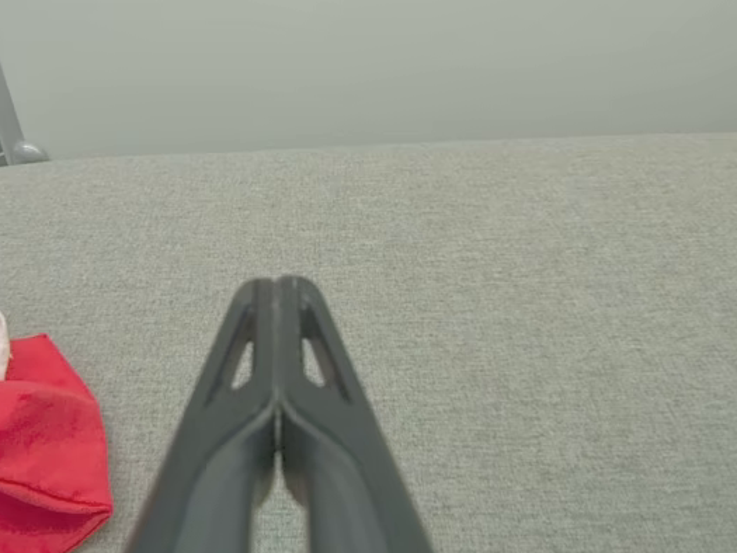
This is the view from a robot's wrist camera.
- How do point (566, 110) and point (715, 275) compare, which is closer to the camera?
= point (715, 275)
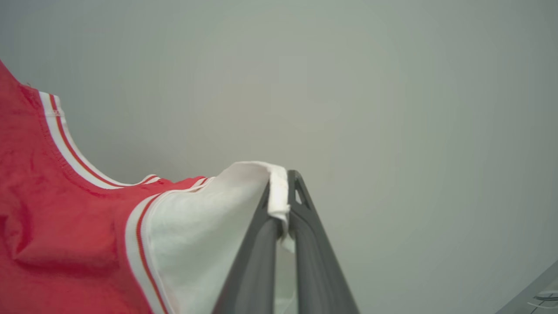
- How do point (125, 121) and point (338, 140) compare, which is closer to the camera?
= point (338, 140)
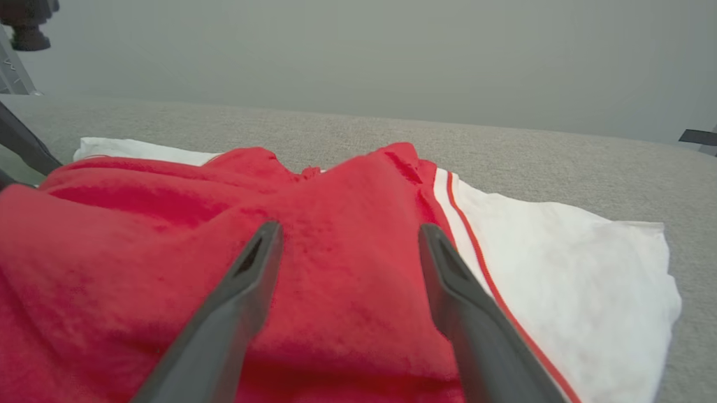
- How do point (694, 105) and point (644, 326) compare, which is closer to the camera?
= point (644, 326)
